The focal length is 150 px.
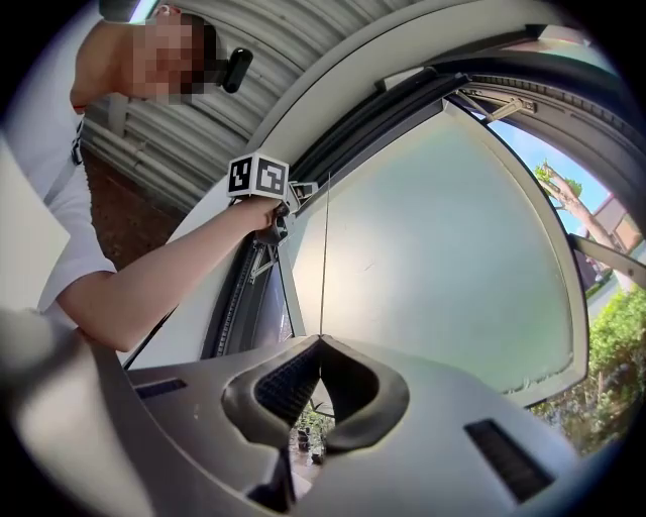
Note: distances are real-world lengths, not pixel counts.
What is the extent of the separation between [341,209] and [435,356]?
486 millimetres

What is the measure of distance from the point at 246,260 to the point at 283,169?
37.8 centimetres

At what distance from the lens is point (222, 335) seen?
344mm

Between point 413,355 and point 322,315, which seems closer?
point 413,355

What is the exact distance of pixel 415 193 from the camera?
0.338 m

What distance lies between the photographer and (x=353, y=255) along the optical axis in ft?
1.434

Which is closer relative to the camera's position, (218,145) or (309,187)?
(309,187)

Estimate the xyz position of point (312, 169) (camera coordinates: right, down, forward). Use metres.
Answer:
(-0.038, -0.307, 0.466)

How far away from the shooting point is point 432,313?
28.6 centimetres

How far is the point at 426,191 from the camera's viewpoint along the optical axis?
1.046 feet

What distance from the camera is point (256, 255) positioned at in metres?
0.537

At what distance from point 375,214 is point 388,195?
6.4 cm

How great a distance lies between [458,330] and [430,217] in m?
0.262

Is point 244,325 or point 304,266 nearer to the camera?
point 244,325

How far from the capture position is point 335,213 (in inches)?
19.71

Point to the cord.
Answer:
(322, 301)

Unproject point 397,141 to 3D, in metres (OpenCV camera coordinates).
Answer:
(0.227, -0.367, 0.373)

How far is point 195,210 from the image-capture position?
0.469 meters
